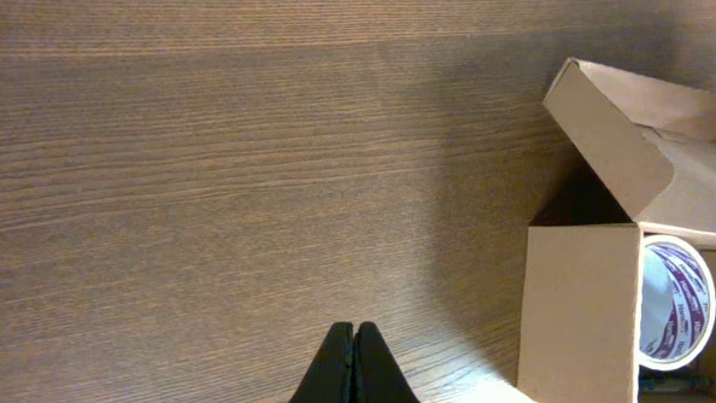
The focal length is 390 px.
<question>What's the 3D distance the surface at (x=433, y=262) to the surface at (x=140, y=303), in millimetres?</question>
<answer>209 mm or so.</answer>
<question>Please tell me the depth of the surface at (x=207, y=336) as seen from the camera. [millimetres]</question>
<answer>264 mm.</answer>
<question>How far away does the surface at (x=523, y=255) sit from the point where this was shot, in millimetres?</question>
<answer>Roughly 324 mm.</answer>
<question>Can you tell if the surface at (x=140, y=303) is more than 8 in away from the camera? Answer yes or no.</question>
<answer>yes</answer>
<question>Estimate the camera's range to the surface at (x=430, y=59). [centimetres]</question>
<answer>31.9 cm from the camera.</answer>
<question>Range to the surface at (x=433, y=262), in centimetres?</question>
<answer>Close to 30.5 cm.</answer>
